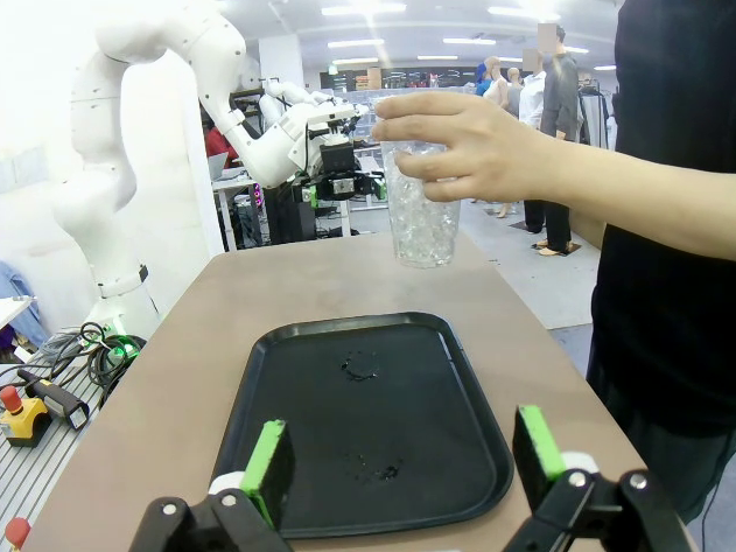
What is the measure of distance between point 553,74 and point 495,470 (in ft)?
9.689

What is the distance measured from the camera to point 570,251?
309.8 centimetres

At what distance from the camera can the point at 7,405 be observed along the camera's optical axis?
0.518 m

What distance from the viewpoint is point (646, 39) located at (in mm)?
337

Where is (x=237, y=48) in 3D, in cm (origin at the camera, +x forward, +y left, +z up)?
(65.8, 23.0, 40.6)

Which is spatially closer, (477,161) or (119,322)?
(477,161)

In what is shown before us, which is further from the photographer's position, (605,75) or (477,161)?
(605,75)

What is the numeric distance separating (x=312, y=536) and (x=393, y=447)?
0.373ft

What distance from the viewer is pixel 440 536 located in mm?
266

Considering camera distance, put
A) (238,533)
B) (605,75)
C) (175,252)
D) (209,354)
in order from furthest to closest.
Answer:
(605,75), (175,252), (209,354), (238,533)

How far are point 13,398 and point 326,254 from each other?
0.678 m

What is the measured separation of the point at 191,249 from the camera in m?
1.886

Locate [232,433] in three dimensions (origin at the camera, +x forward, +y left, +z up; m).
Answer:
(0.377, 0.130, -0.151)

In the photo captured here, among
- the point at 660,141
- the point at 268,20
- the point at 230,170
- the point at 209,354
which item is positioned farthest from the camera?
the point at 268,20

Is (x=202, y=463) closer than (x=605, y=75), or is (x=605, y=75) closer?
(x=202, y=463)

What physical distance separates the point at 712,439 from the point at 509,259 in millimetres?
2823

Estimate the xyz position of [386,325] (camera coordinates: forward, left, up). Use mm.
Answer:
(563, -25, -65)

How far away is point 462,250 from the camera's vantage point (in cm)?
83.6

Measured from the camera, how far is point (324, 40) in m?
5.250

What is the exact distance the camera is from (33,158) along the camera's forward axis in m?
1.623

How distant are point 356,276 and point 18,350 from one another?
1.451 metres

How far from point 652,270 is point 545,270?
2.602 metres

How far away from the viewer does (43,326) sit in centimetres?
196.8
